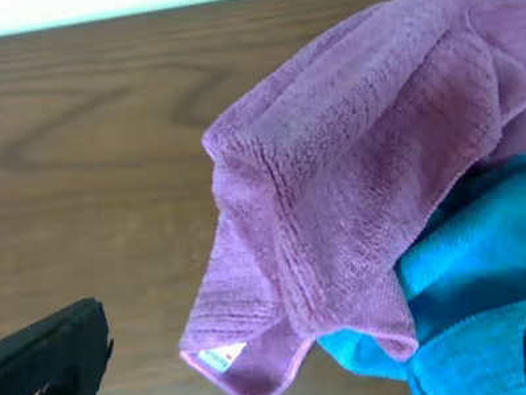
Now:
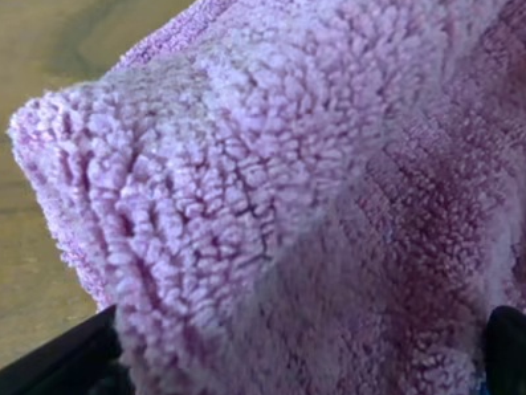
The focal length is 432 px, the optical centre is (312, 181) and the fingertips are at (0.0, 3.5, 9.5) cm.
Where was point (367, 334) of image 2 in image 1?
[346, 228]
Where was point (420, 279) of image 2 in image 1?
[370, 207]
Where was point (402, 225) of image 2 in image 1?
[362, 186]
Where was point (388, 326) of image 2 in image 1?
[355, 225]
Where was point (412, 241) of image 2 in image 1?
[366, 192]
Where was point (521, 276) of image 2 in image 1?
[420, 210]
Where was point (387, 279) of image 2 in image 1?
[356, 207]
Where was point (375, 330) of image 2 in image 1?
[350, 226]
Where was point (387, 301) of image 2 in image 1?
[356, 215]
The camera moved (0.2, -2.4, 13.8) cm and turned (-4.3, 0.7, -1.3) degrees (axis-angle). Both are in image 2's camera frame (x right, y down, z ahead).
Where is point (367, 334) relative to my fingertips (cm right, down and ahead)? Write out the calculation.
Same point in image 1: (346, 228)
Lens distortion: small
Corrected for the turn = (346, 228) rotated by (4.3, -0.7, 1.3) degrees = (340, 196)
Shift in y = 196 - 334 = -138 px
Pixels from centre = 196 - 181 = 15 px
Depth = (focal length · move down - pixels from centre · move ahead) / shift = (432 · (-2.4) - 15 · 13.8) / (-138) = (-1036.8 - 207) / (-138) = -1243.8 / (-138) = 9.0 cm
Right of the camera = (x - centre x) · depth / focal length = (367 - 312) · 9.0 / 432 = 1.1 cm
Down from the camera = (y - centre y) · depth / focal length = (334 - 181) · 9.0 / 432 = 3.2 cm
From the fingertips = (right, down, depth) - fingertips = (1.1, 3.2, 9.0) - (0.0, 3.5, 9.5) = (1.1, -0.3, -0.5) cm
Between the fingers? yes
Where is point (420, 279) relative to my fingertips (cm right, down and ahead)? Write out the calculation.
Same point in image 1: (370, 207)
Lens distortion: small
Corrected for the turn = (370, 207) rotated by (4.3, -0.7, 1.3) degrees = (364, 176)
Shift in y = 176 - 279 = -103 px
Pixels from centre = 176 - 181 = -5 px
Depth = (focal length · move down - pixels from centre · move ahead) / shift = (432 · (-2.4) - (-5) · 13.8) / (-103) = (-1036.8 - (-69)) / (-103) = -967.8 / (-103) = 9.4 cm
Right of the camera = (x - centre x) · depth / focal length = (420 - 312) · 9.4 / 432 = 2.4 cm
Down from the camera = (y - centre y) · depth / focal length = (279 - 181) · 9.4 / 432 = 2.1 cm
From the fingertips = (right, down, depth) - fingertips = (2.4, 2.1, 9.4) - (0.0, 3.5, 9.5) = (2.4, -1.4, -0.1) cm
Between the fingers? maybe
